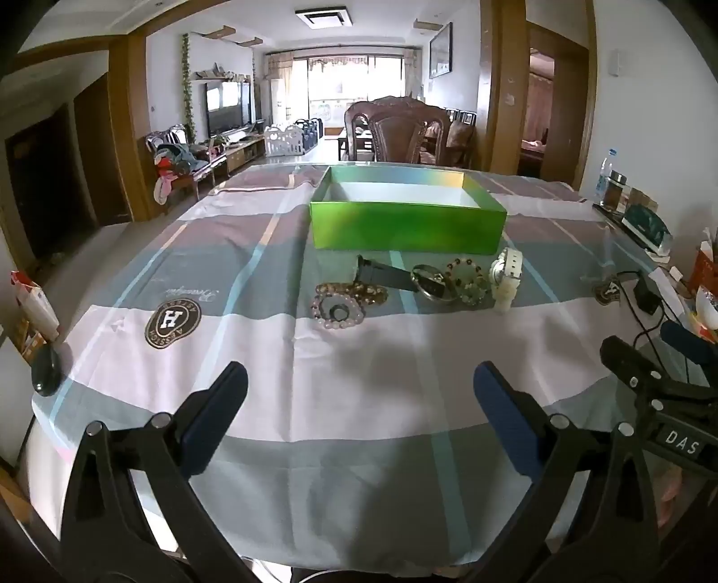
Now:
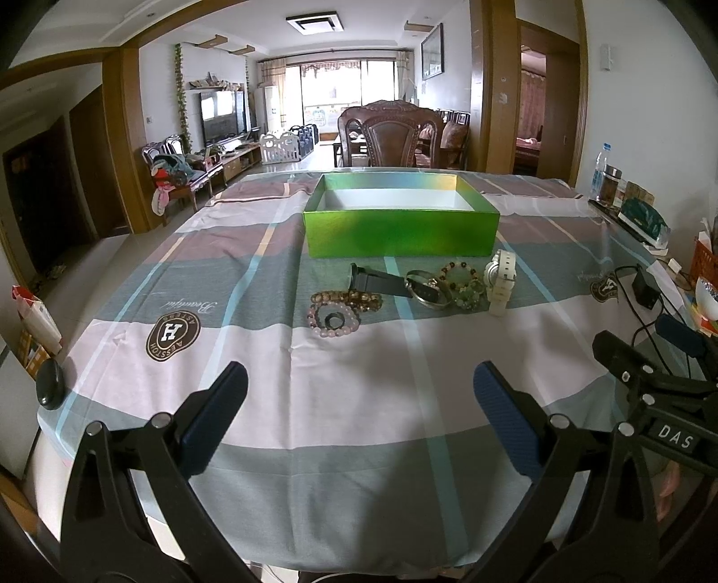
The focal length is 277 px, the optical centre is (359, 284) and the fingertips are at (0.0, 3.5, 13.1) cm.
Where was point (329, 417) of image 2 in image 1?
[332, 410]
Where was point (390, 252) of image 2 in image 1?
[396, 246]
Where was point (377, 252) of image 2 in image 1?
[383, 246]
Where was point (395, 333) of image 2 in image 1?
[399, 327]
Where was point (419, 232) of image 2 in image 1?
[425, 228]
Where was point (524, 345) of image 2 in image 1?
[527, 343]
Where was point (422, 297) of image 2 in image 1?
[428, 292]
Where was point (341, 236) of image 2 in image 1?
[347, 228]
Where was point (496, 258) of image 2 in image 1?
[502, 256]
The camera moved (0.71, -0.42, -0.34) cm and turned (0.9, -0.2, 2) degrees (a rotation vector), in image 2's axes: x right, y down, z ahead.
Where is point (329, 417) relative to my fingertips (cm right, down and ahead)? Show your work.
Match in image 1: (332, 410)
Lens distortion: small
With the camera's turn undone = (332, 410) rotated by (-0.9, 0.2, -2) degrees = (337, 416)
Parallax in x = 337 - 329 = 8 px, too small to triangulate
Estimated depth: about 20.1 cm
Right of the camera: about -2.3 cm
Down from the camera: about 10.6 cm
From the fingertips = (right, down, depth) - fingertips = (-2.3, 10.6, 20.1) - (0.0, 3.5, 13.1) = (-2.3, 7.1, 7.0) cm
If I closed now, would that point be between the fingertips? no
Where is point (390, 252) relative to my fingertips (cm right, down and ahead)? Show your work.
Match in image 1: (396, 246)
Lens distortion: small
With the camera's turn undone = (396, 246) rotated by (-0.9, 0.2, -2) degrees = (396, 249)
Parallax in x = 396 - 390 = 6 px, too small to triangulate
Estimated depth: about 38.4 cm
Right of the camera = (x - centre x) * depth / focal length = (390 - 359) * 38.4 / 277 = 4.3 cm
Down from the camera = (y - centre y) * depth / focal length = (252 - 284) * 38.4 / 277 = -4.4 cm
From the fingertips = (right, down, depth) - fingertips = (4.3, -4.4, 38.4) - (0.0, 3.5, 13.1) = (4.3, -7.9, 25.3) cm
If I closed now, would that point be between the fingertips? no
